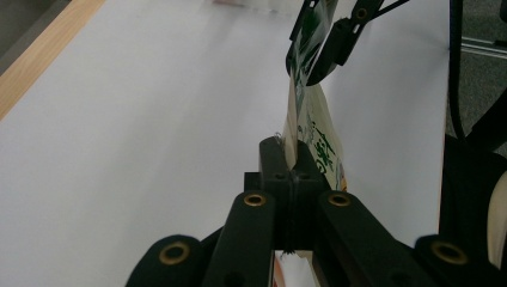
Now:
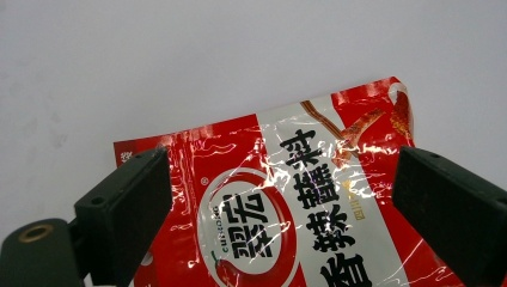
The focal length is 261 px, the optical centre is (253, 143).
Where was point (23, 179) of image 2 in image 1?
out of view
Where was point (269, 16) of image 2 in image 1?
[136, 199]
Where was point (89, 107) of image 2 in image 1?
out of view
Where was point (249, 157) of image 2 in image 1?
out of view
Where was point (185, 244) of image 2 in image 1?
out of view
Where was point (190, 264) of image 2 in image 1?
out of view
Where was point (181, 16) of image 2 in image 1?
[56, 232]
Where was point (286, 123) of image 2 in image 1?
out of view
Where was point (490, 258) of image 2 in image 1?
on the gripper
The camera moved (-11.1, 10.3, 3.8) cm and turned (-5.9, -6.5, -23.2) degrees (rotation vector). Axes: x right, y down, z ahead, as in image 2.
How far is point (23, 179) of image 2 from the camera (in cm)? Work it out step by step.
Match in image 1: out of view, so can't triangulate
Depth by eye ≈ 19.1 cm
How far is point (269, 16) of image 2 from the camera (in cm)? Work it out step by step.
Match in image 1: (136, 199)
Lens distortion: small
Without the rotation = (136, 199) rotated by (5.9, 6.5, 23.2) degrees = (163, 128)
Parallax in y = 128 − 16 = 112 px
Pixels from centre = 128 − 143 = -15 px
Depth = (focal length × move down − pixels from centre × move ahead) / parallax = (261 × 10.3 − (-15) × 3.8) / 112 = (2688.3 − (-57)) / 112 = 2745.3 / 112 = 24.5 cm
